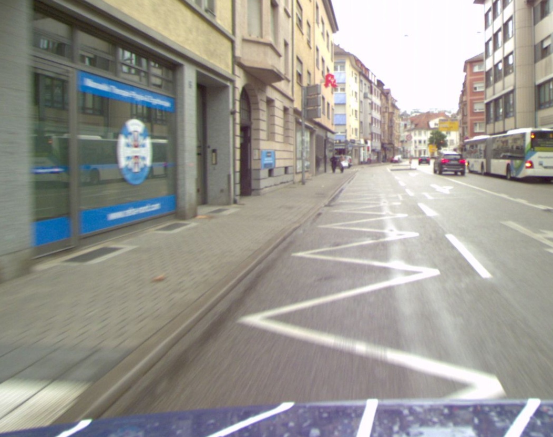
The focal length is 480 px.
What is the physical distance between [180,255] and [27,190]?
95.7 inches

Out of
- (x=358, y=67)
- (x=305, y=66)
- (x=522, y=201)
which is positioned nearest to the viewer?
(x=522, y=201)

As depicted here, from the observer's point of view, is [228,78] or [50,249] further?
[228,78]

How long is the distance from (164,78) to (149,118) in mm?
1032

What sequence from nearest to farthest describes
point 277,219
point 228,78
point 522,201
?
1. point 277,219
2. point 228,78
3. point 522,201

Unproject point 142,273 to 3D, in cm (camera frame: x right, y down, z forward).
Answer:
(-169, 68, 701)

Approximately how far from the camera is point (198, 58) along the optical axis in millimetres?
11499

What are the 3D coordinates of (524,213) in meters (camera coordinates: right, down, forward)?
(6.36, -0.08, 11.35)

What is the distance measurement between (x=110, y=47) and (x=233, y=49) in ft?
20.6

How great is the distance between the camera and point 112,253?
27.3ft

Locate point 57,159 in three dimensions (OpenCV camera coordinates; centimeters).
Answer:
(-289, -85, 725)

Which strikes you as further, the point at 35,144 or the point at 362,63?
the point at 362,63

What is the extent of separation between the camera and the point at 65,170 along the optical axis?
7.12 m

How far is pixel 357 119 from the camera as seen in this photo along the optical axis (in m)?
69.5

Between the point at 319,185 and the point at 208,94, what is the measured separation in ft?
36.8

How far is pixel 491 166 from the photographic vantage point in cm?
2970

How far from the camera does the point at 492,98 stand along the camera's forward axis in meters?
42.3

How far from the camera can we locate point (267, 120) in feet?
64.0

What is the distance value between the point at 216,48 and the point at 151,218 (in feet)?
17.1

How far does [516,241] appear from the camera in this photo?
8144 mm

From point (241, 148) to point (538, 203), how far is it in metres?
9.18

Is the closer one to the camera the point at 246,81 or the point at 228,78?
the point at 228,78

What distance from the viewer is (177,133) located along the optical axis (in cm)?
1076
